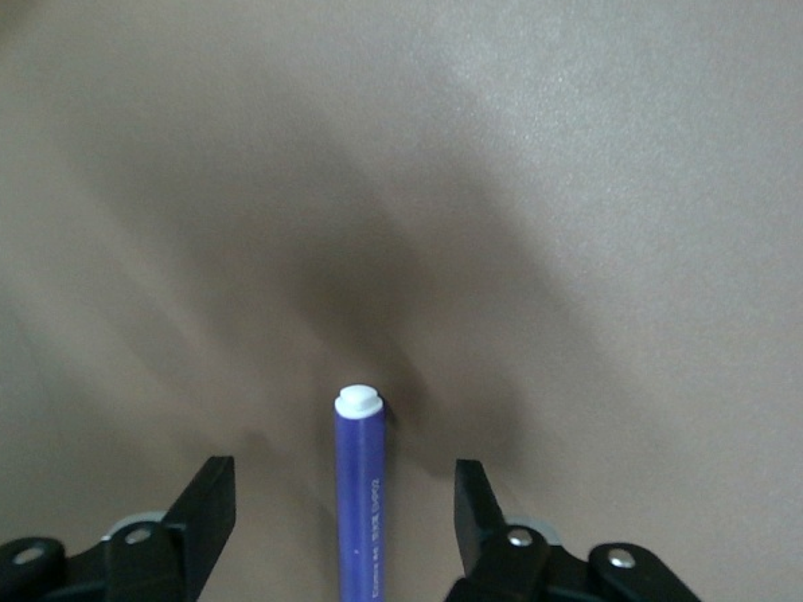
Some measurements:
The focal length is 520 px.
TCP lateral offset to the purple pen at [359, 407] (millimeters) = 5 right
the purple pen vertical offset from gripper line, tool frame (millimeters) = 25 up
